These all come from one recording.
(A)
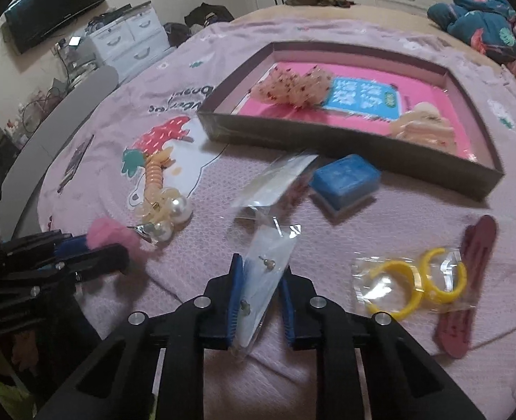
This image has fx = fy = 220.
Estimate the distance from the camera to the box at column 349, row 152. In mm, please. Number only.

158

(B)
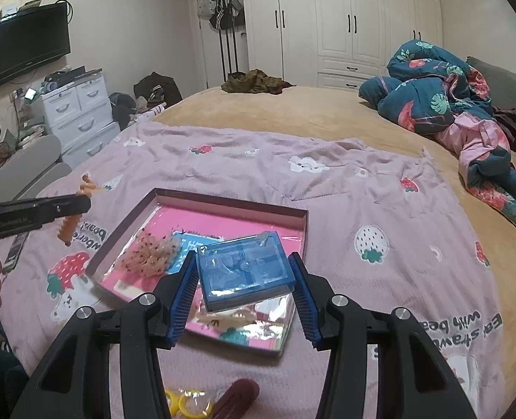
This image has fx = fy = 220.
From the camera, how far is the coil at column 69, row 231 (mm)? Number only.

161

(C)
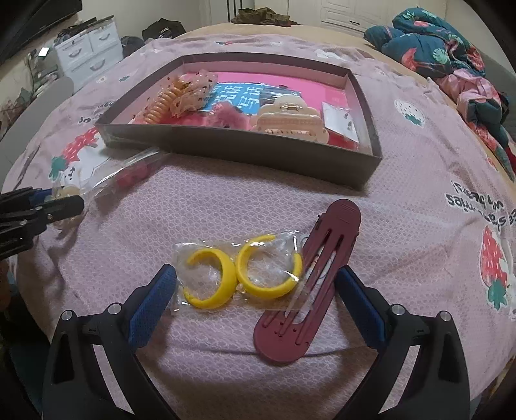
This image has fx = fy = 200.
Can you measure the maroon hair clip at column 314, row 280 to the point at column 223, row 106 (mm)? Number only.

157

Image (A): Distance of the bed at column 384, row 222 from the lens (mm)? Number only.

133

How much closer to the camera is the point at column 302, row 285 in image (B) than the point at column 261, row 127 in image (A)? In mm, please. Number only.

88

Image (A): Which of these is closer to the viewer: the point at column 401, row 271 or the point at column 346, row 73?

point at column 401, row 271

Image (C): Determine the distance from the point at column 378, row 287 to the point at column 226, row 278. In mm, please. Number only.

97

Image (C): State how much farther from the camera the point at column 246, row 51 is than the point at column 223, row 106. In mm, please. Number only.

169

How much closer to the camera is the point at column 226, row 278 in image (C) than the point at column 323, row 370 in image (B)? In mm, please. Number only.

94

